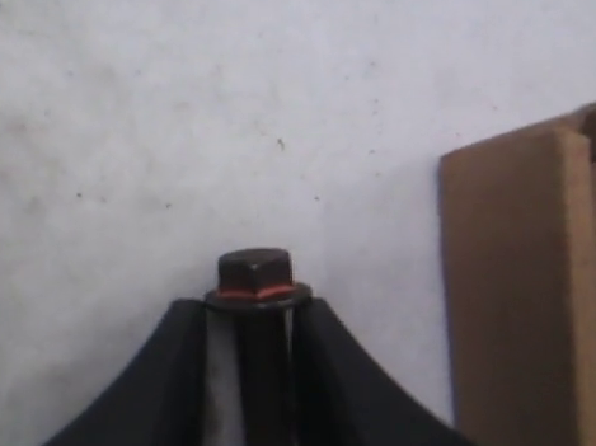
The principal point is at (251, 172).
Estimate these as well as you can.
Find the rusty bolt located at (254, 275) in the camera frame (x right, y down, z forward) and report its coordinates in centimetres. (0.1, 1.8, 10.6)
